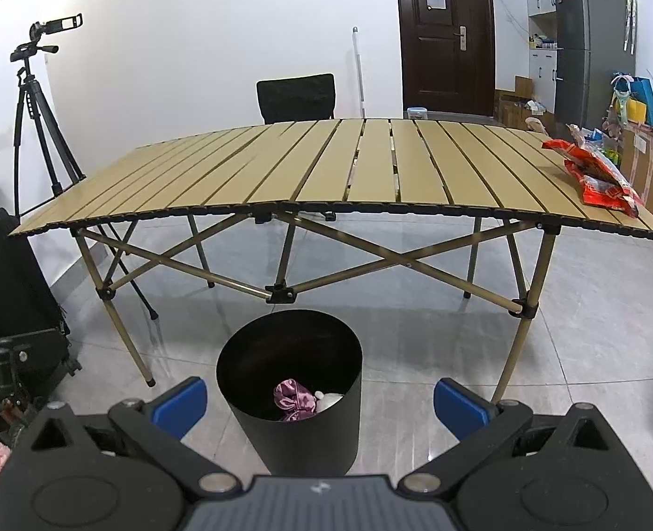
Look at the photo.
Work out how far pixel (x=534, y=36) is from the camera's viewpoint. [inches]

115.0 in from the camera.

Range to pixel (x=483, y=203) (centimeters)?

I'd estimate 36.4 cm.

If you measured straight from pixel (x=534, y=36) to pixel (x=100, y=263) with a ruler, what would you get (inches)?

Around 186.4 in.

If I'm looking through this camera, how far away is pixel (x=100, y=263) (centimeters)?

Pixel (x=100, y=263) sits about 139.0 cm away.

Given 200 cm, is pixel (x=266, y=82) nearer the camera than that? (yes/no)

Yes.

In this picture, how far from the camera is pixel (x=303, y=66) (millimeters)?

1801 mm.

